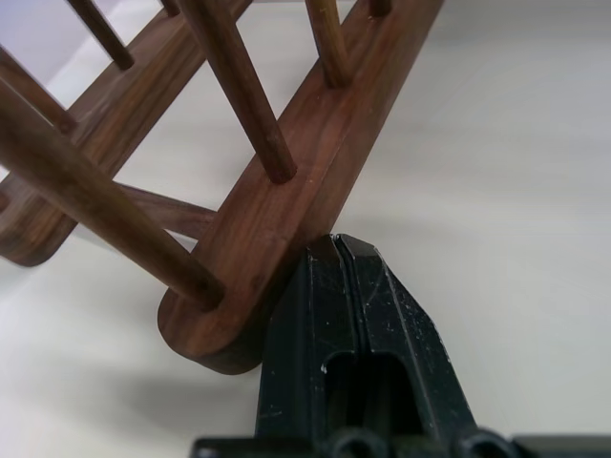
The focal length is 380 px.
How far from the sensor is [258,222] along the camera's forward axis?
94 millimetres

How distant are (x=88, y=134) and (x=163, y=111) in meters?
0.04

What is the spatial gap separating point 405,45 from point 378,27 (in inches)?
0.43

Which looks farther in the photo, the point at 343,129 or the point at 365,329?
the point at 343,129

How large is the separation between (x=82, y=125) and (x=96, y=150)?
0.01 m

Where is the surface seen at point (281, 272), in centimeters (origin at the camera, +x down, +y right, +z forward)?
(1.0, -0.6, 8.8)

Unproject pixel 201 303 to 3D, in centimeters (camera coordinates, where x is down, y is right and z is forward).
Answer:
(1.6, -2.3, 8.3)

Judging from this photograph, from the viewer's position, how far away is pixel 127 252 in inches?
2.73

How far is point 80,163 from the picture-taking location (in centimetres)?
6.1

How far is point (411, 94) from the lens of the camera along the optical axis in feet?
0.42

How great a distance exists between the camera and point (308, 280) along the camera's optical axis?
7.4 centimetres

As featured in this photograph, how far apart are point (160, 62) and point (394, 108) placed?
114 millimetres

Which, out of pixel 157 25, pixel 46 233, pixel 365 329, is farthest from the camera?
pixel 157 25

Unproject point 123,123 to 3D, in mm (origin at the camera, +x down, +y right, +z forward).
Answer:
(-47, -80, 166)

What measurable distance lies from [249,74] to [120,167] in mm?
115

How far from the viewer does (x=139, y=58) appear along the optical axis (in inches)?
6.93

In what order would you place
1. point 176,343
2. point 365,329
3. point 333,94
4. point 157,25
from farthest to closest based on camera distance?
point 157,25, point 333,94, point 176,343, point 365,329

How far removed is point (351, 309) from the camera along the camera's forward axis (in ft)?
0.22

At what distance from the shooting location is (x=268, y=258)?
0.288 ft

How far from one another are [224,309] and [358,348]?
0.04 meters

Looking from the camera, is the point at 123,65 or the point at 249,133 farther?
the point at 123,65

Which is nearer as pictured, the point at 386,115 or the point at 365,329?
the point at 365,329

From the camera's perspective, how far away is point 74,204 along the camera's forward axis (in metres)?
0.06
